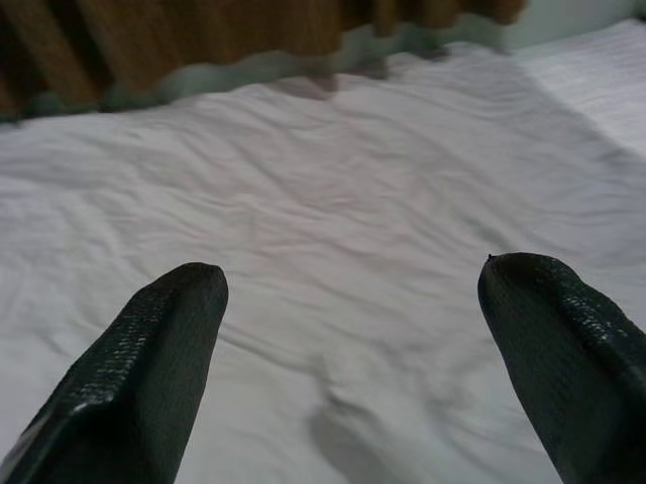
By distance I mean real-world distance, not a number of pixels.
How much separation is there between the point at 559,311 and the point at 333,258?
0.456m

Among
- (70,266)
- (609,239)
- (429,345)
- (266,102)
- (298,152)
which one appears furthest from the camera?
(266,102)

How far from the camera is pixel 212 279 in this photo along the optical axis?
0.095 meters

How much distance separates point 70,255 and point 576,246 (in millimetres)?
659

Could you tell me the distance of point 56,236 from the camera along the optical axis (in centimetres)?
61.7

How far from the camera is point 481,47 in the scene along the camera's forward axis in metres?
0.939

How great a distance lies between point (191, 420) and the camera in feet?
0.262

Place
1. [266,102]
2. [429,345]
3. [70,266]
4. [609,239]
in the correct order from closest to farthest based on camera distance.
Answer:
1. [429,345]
2. [609,239]
3. [70,266]
4. [266,102]

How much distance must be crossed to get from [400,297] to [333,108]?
1.710 ft

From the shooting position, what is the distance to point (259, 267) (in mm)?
528

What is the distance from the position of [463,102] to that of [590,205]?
0.365 meters

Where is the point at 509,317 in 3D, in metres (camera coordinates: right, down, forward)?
(0.039, 0.016, 0.087)

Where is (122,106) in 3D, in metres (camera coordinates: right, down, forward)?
(-0.477, -0.313, 0.947)

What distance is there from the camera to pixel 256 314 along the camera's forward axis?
467 mm

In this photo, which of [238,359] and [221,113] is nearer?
[238,359]

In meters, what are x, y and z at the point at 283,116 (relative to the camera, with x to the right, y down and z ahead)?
(-0.091, -0.257, 0.846)

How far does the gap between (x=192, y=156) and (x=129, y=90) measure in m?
0.257

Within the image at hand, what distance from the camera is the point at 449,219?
0.544m

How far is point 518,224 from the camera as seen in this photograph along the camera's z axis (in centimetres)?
50.9

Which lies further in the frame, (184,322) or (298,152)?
(298,152)

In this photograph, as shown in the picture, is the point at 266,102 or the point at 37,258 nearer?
the point at 37,258

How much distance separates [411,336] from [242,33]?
769 mm

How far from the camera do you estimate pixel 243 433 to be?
0.356 metres
